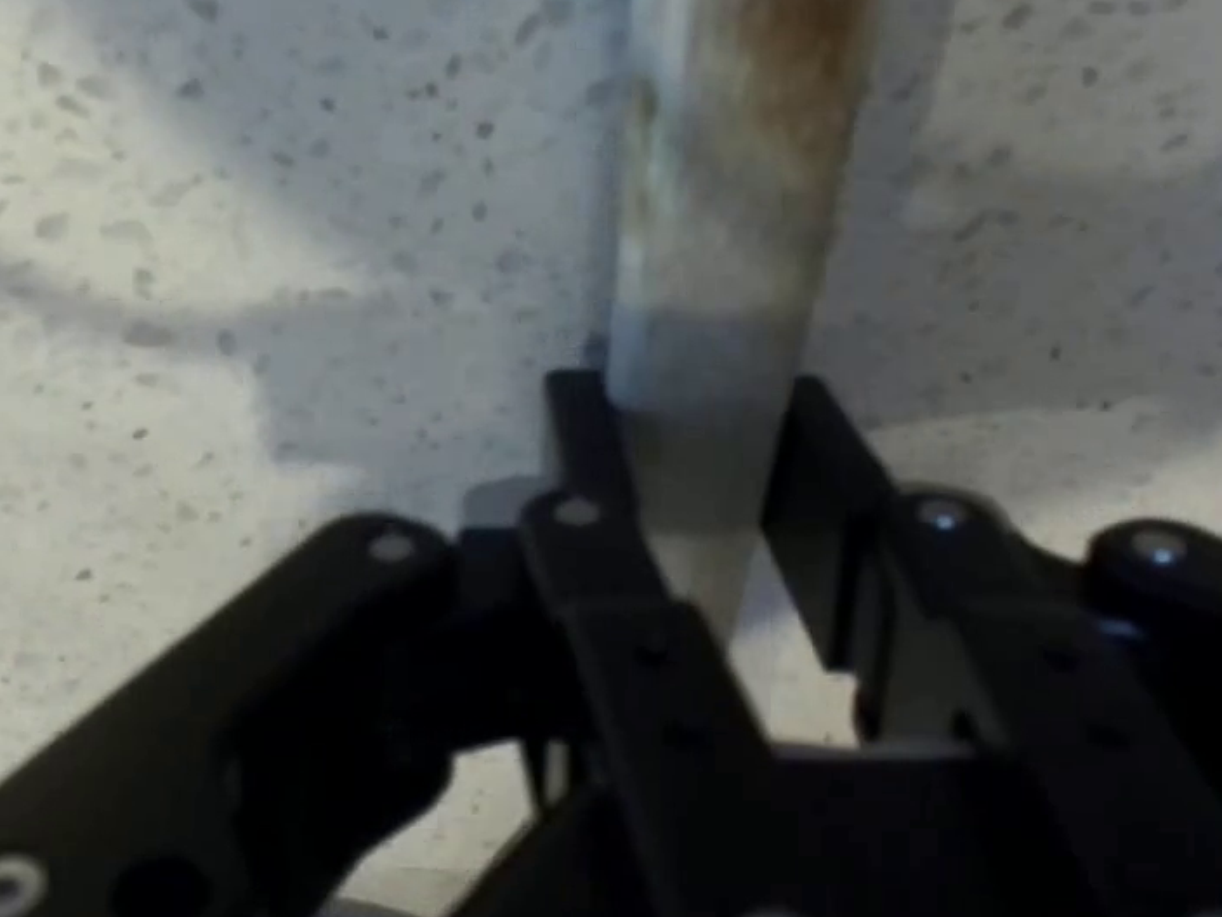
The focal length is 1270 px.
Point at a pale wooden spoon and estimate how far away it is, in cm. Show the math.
Position in the image: (761, 73)
Edges: (620, 184), (838, 224)
Size in the image = √((838 − 620)² + (224 − 184)²) = 222 px
Physical size ≈ 2.4 cm
Distance = focal length × physical size ÷ size in the image = 1270 × 2.4 ÷ 222 = 13.7 cm
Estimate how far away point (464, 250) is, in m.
0.157
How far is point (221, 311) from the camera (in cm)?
15.9
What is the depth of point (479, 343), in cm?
16.8
